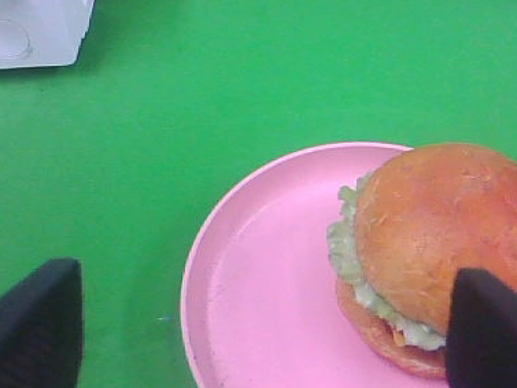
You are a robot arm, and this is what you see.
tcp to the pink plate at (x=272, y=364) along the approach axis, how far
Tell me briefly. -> 0.199m along the approach axis.
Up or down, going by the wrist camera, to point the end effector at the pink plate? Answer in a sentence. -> Nudge it down.
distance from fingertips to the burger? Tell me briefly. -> Something like 0.207m.
